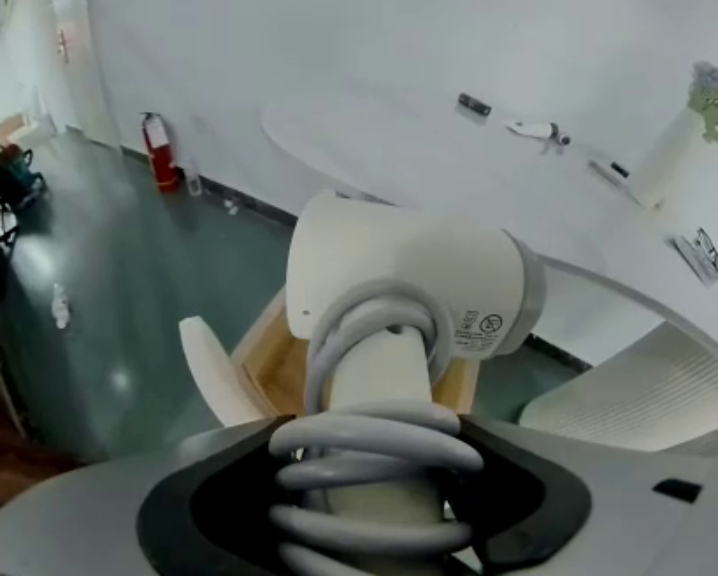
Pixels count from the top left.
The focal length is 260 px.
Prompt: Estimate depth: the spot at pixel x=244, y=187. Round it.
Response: Somewhere near 1.16 metres.

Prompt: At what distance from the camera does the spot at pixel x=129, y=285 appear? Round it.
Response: The depth is 0.97 metres.

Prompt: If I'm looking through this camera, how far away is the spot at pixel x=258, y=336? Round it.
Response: It's about 0.26 metres away.

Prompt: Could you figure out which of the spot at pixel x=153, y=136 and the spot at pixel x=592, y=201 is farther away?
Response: The spot at pixel x=153, y=136, by depth.

